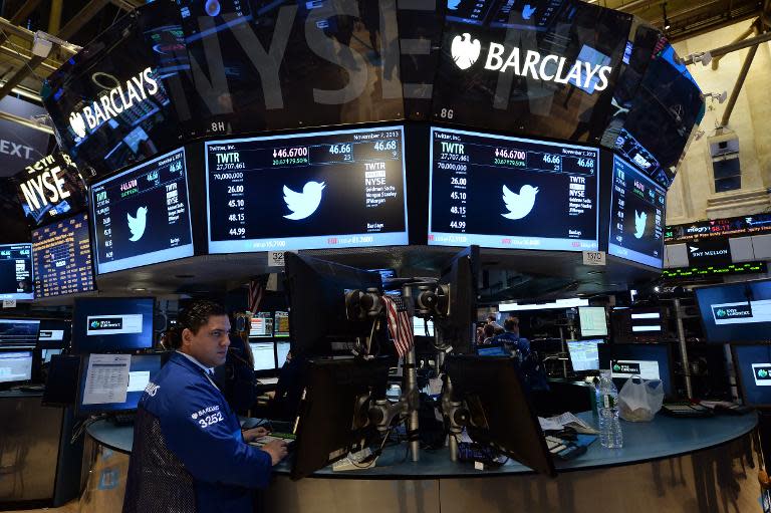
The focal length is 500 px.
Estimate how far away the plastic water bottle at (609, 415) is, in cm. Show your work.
Edges: (604, 373), (612, 448)
Physical size ≈ 34.5 cm
Apparent size = √((612 − 604)² + (448 − 373)²) = 75 px
Distance from the camera = focal length × physical size / apparent size = 500 × 34.5 / 75 = 230.0 cm
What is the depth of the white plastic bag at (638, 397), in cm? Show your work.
Edges: (618, 399), (663, 399)
Physical size ≈ 26.7 cm
Apparent size = 663 − 618 = 45 px
Distance from the camera = focal length × physical size / apparent size = 500 × 26.7 / 45 = 296.7 cm
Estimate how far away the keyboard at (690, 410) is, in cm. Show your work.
Edges: (661, 410), (712, 410)
Physical size ≈ 30.6 cm
Apparent size = 712 − 661 = 51 px
Distance from the camera = focal length × physical size / apparent size = 500 × 30.6 / 51 = 300.0 cm
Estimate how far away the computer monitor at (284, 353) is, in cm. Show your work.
Edges: (279, 341), (282, 367)
Physical size ≈ 35.0 cm
Apparent size = √((282 − 279)² + (367 − 341)²) = 26 px
Distance from the camera = focal length × physical size / apparent size = 500 × 35.0 / 26 = 673.1 cm
